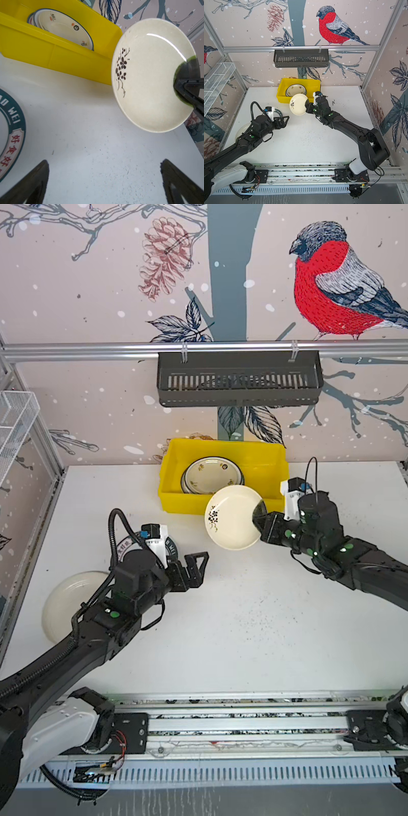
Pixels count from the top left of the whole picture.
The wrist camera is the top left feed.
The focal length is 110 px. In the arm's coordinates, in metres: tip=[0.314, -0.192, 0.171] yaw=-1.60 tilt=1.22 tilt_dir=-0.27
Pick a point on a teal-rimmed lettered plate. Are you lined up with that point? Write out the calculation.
Teal-rimmed lettered plate: at (16, 113)
Going straight down, the gripper lands at: (53, 183)
Offset right in the picture ≈ -0.093 m
Offset up in the picture ≈ 0.093 m
Picture right, in the arm's axes = (cos(yaw), sin(yaw)) = (cos(-1.60), sin(-1.60)) = (-0.029, -1.000)
Picture up, in the arm's axes = (-sin(yaw), cos(yaw)) = (1.000, -0.029)
Move = offset right × picture right + offset up × picture up = -0.093 × (-0.029, -1.000) + 0.093 × (1.000, -0.029) = (0.096, 0.090) m
Goal = tip + move = (0.314, -0.192) + (0.096, 0.090) = (0.410, -0.102) m
Length of the move = √(0.096² + 0.090²) = 0.132 m
Lined up (within 0.02 m)? 0.132 ≥ 0.02, so no
